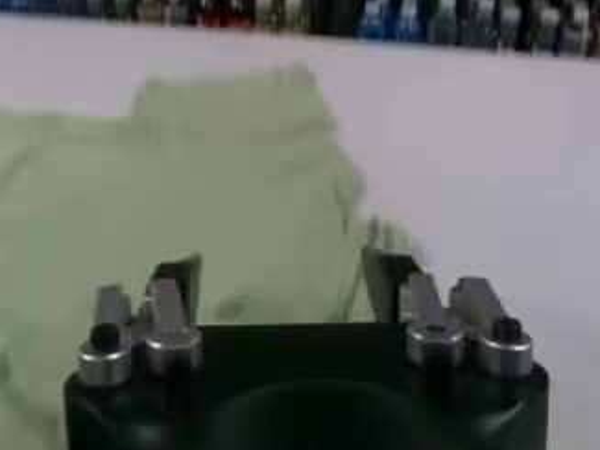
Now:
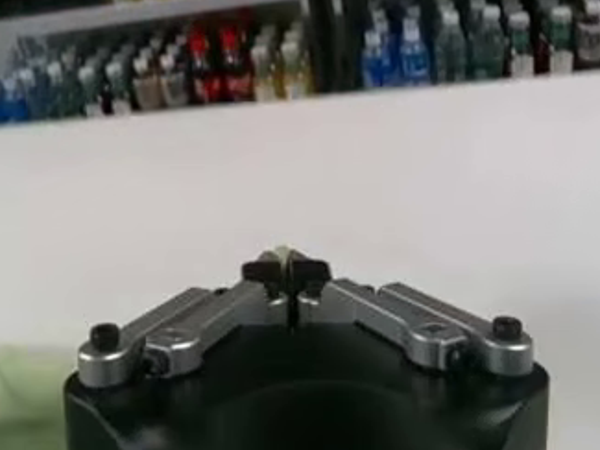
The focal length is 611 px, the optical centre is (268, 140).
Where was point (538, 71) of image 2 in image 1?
hidden
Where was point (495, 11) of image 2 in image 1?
[490, 4]
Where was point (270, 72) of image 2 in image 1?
[270, 22]
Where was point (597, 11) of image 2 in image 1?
[582, 20]
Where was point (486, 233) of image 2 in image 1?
[435, 166]
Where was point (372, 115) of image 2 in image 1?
[358, 62]
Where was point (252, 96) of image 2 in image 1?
hidden
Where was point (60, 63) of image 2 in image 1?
out of view
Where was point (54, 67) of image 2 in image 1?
out of view
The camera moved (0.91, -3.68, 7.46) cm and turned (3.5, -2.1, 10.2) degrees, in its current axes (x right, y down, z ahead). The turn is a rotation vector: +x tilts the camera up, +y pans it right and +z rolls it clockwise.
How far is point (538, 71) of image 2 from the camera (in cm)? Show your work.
Match in image 1: hidden, so can't triangulate
Estimated depth ≈ 130.5 cm
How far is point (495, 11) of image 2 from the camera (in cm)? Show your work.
Match in image 1: (490, 4)
Lens distortion: small
With the camera's turn undone = (490, 4) rotated by (-3.5, 2.1, -10.2) degrees = (488, 2)
Parallax in y = 2 - 11 = -9 px, too small to triangulate
Estimated depth ≈ 125.7 cm
